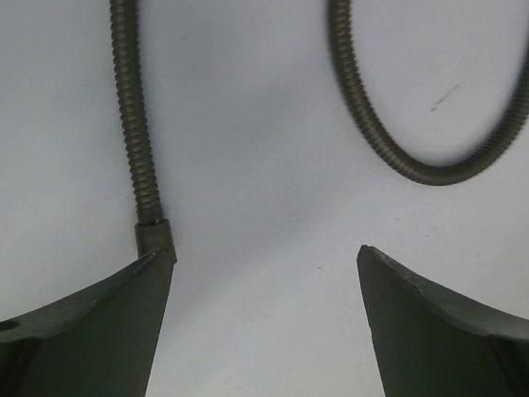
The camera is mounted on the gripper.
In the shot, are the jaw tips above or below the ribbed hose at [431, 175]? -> Below
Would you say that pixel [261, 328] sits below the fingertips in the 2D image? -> Yes
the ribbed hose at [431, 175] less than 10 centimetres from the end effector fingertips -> No
